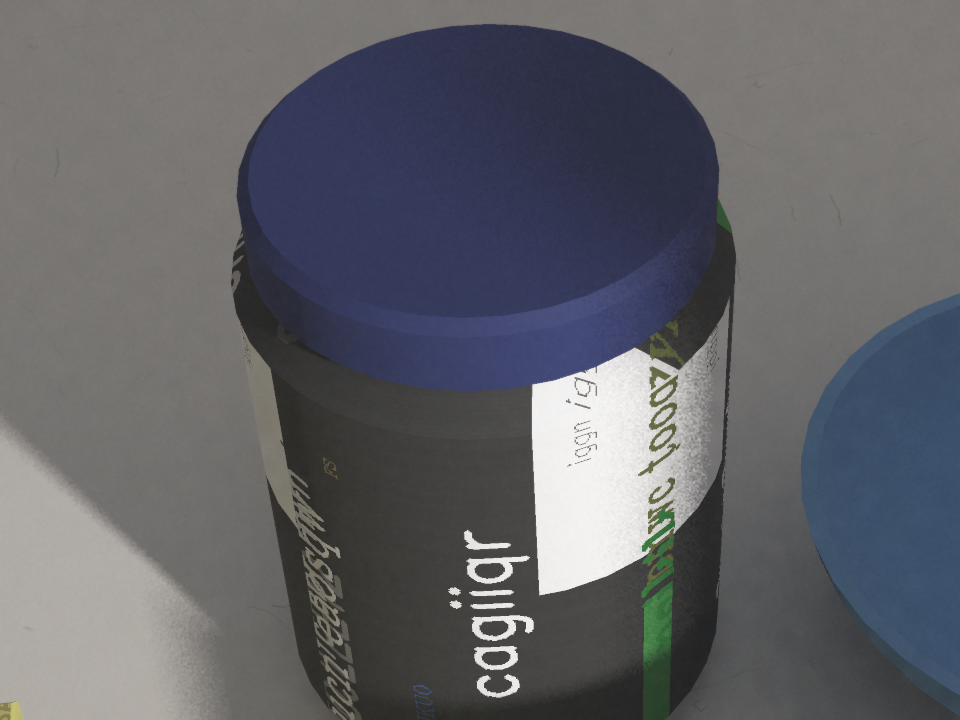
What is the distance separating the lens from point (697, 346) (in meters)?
0.318

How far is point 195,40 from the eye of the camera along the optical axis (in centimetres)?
54.4

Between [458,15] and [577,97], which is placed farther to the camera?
[458,15]

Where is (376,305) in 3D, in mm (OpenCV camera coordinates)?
(-15, -8, 299)

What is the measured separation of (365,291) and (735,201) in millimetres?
204

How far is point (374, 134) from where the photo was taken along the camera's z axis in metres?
0.327

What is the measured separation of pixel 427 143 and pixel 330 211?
21mm

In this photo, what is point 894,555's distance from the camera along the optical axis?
0.398 metres

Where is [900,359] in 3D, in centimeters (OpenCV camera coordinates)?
(8.3, 0.0, 40.7)

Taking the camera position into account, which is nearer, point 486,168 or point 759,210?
point 486,168

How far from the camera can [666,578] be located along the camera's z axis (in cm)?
34.8

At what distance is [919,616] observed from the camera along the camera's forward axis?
15.37 inches

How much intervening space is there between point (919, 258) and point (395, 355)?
20.4cm

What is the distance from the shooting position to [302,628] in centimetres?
37.4

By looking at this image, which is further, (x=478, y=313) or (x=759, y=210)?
(x=759, y=210)

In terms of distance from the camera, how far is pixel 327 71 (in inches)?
13.37

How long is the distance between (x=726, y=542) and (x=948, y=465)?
47 millimetres
